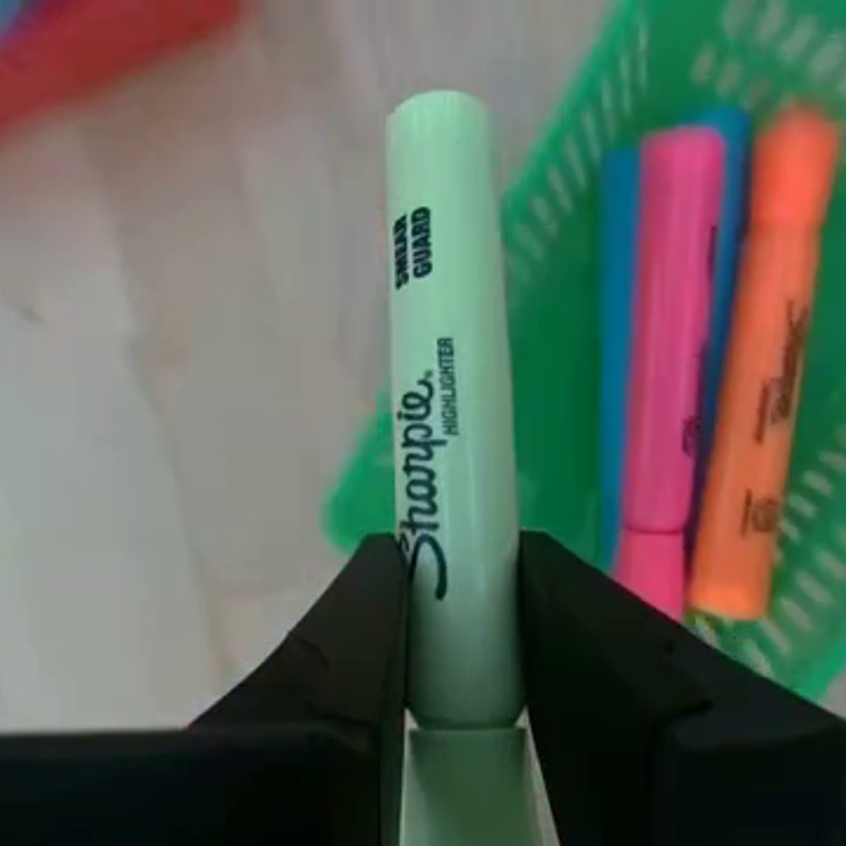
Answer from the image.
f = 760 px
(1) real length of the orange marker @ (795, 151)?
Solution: 12.3 centimetres
